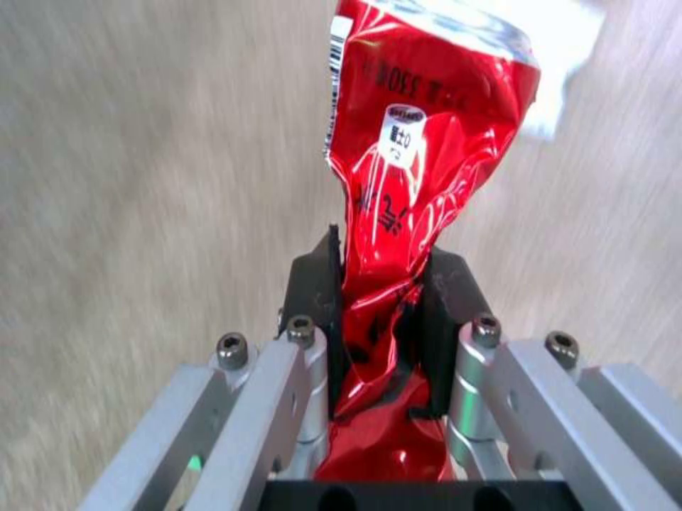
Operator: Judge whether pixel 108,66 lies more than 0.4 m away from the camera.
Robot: No
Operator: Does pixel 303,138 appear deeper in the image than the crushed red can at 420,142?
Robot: Yes
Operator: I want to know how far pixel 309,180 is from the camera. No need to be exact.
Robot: ~0.25 m
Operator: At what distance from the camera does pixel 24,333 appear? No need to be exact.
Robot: ~0.28 m
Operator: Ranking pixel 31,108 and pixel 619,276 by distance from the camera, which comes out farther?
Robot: Pixel 31,108
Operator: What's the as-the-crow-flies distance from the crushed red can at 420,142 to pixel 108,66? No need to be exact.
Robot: ~0.31 m
